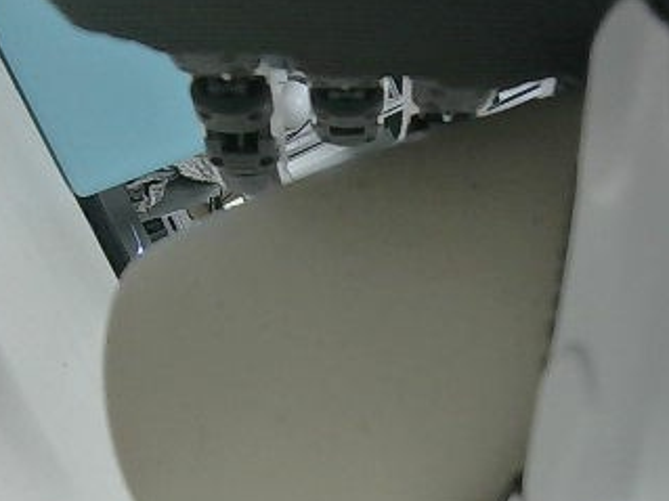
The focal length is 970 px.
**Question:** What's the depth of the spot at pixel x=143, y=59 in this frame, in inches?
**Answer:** It's roughly 20.4 in from the lens.

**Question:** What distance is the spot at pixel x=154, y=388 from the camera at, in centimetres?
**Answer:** Somewhere near 12.1 cm.

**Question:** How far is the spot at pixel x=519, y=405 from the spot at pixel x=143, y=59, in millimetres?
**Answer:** Around 448 mm.

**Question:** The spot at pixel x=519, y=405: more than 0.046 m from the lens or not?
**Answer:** yes

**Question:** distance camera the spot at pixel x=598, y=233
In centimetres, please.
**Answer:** Roughly 7.9 cm.

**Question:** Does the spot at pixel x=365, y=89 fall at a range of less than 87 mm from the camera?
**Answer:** no

